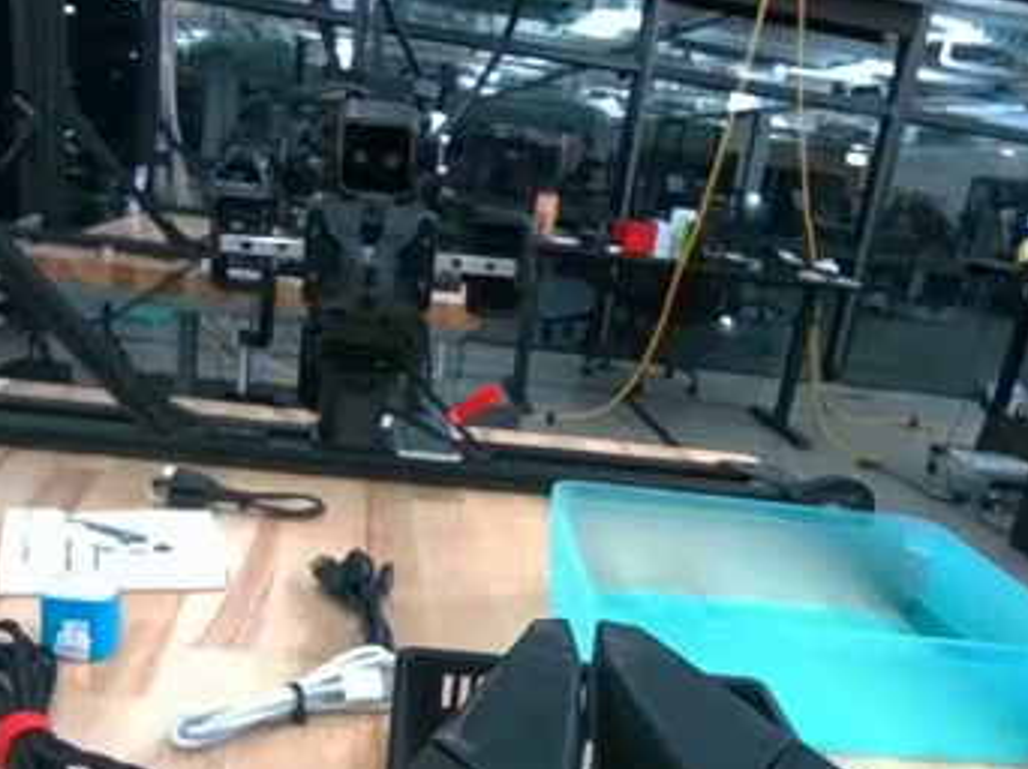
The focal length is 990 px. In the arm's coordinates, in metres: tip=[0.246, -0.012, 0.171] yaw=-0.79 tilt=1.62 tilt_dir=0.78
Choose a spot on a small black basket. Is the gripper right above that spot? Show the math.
Small black basket: at (437, 674)
Where the gripper would land: below the picture
Gap right in the picture ≈ -0.026 m
Gap up in the picture ≈ 0.259 m
Picture right, in the arm's axes = (cos(yaw), sin(yaw)) = (cos(-0.79), sin(-0.79)) = (0.704, -0.710)
Picture up, in the arm's axes = (-sin(yaw), cos(yaw)) = (0.710, 0.704)
Move = gap right · picture right + gap up · picture up = -0.026 · (0.704, -0.710) + 0.259 · (0.710, 0.704) = (0.166, 0.201) m
Goal = tip + move = (0.246, -0.012) + (0.166, 0.201) = (0.412, 0.189) m
Distance to move = √(0.166² + 0.201²) = 0.261 m
Lined up (within 0.02 m)? 0.261 ≥ 0.02, so no
